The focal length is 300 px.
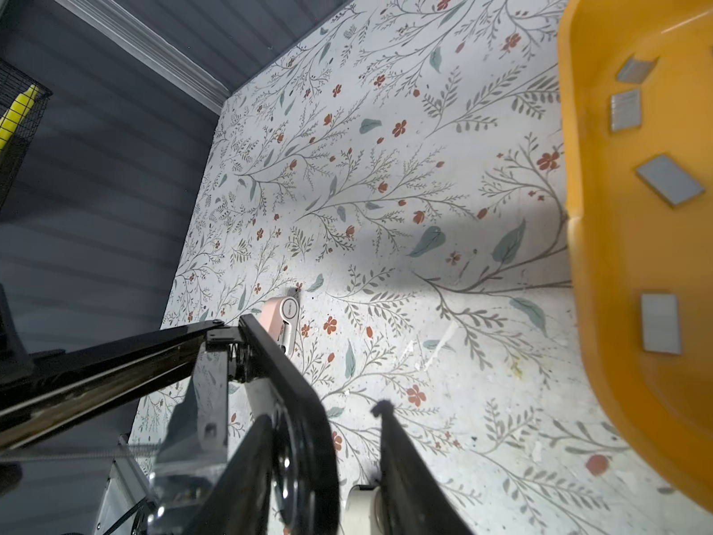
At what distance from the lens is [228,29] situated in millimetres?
549

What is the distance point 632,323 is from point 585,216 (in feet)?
0.220

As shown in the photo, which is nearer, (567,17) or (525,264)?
(567,17)

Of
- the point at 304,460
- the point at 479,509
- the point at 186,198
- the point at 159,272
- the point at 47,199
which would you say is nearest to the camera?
the point at 304,460

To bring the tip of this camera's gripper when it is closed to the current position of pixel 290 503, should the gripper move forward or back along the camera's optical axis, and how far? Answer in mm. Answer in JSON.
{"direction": "back", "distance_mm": 19}

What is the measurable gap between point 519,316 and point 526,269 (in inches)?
1.17

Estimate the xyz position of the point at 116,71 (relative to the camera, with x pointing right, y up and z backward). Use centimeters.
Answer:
(-48.3, 37.0, -55.0)

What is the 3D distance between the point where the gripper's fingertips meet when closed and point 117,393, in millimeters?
95

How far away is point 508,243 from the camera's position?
22.2cm

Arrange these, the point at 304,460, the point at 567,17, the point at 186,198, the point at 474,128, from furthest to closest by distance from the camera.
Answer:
the point at 186,198 → the point at 474,128 → the point at 567,17 → the point at 304,460

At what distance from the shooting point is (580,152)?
0.150 metres

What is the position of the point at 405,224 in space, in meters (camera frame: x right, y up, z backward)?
(0.042, 0.037, -0.277)

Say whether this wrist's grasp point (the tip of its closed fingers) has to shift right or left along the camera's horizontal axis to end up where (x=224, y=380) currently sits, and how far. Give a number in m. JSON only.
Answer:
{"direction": "left", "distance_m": 0.044}

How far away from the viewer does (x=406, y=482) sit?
68 mm

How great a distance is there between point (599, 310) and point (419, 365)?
126 millimetres

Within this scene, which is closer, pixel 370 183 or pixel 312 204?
pixel 370 183

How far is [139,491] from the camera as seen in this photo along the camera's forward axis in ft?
1.509

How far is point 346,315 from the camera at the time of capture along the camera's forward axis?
29.2 centimetres

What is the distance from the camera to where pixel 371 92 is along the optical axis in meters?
0.352

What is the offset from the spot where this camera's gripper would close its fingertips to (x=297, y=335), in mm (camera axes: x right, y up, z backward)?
(-57, -21, -233)

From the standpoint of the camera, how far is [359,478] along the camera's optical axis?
24.4cm

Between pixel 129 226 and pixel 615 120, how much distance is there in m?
0.722

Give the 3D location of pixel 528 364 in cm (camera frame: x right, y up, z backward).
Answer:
(10.4, -5.6, -19.7)

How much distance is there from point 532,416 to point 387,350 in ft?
0.343

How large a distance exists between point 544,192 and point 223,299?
0.414 m

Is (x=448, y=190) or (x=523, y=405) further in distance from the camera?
(x=448, y=190)

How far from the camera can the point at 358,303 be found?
0.288 metres
